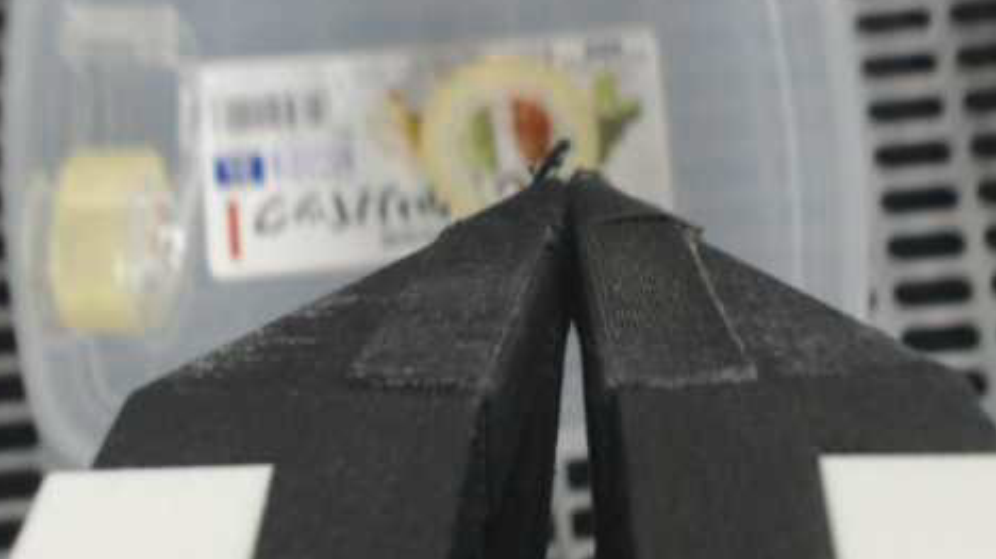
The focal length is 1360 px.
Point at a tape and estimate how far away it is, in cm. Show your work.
Location: (107, 236)
Edge pixels: (113, 147), (113, 332)
Size in the image = 332 - 147 = 185 px
Real size: about 4.2 cm
Distance = focal length * real size / size in the image = 1360 * 4.2 / 185 = 30.9 cm
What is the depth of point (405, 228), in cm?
33.2
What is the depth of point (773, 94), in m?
0.340
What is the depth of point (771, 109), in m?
0.339
